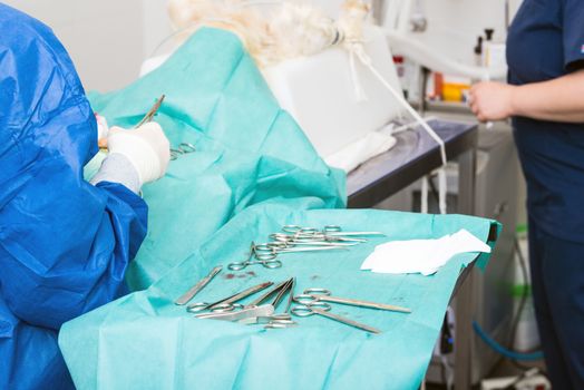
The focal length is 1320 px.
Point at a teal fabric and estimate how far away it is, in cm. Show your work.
Pixel: (222, 149)
Edge pixels: (157, 279), (231, 33)
Apparent size = √((231 − 157)² + (279 − 33)²) = 257 px
Physical size ≈ 44.4 cm
Distance from the camera = focal length × physical size ÷ apparent size = 1320 × 44.4 ÷ 257 = 228.0 cm
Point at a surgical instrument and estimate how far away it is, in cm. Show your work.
Pixel: (328, 298)
Edge pixels: (294, 296), (410, 310)
Apparent size = √((410 − 294)² + (310 − 296)²) = 117 px
Physical size ≈ 16.0 cm
Distance from the camera = focal length × physical size ÷ apparent size = 1320 × 16.0 ÷ 117 = 180.5 cm
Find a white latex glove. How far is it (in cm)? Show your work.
Pixel: (142, 149)
Edge pixels: (112, 127), (166, 167)
Apparent size = √((166 − 112)² + (167 − 127)²) = 67 px
Physical size ≈ 9.8 cm
Distance from the camera = focal length × physical size ÷ apparent size = 1320 × 9.8 ÷ 67 = 193.1 cm
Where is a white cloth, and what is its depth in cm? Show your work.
Pixel: (421, 253)
Edge pixels: (361, 264), (489, 246)
Apparent size = √((489 − 361)² + (264 − 246)²) = 129 px
Physical size ≈ 18.9 cm
Distance from the camera = focal length × physical size ÷ apparent size = 1320 × 18.9 ÷ 129 = 193.4 cm
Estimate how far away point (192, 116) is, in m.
2.302
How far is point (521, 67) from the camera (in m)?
2.786
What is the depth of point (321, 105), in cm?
271.6
